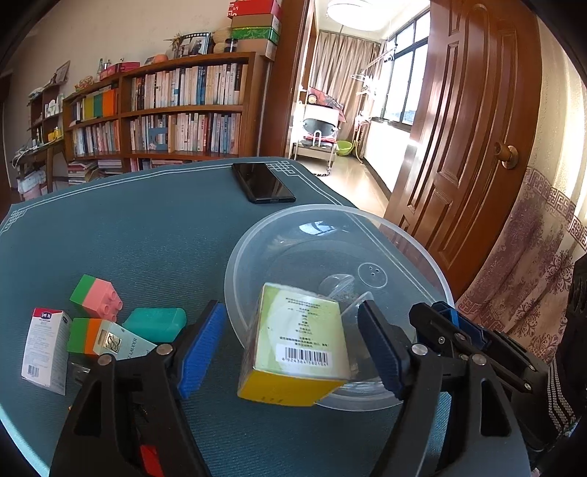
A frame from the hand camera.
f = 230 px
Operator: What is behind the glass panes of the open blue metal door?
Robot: The open door is brown wood with solid panels, not blue metal with glass panes.
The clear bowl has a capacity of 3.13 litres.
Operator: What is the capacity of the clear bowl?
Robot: The clear bowl has a capacity of 3.13 litres.
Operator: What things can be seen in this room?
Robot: There is a table with a clear bowl, small boxes and a dark flat object, along with bookshelves, a wooden door, a curtain and a black gripper.
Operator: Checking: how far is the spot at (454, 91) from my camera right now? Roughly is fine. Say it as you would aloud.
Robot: Twenty-four inches
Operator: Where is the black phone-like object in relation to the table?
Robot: It is lying on top of the table, near the far edge.
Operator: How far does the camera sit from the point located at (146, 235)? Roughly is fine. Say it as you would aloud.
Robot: Ten inches
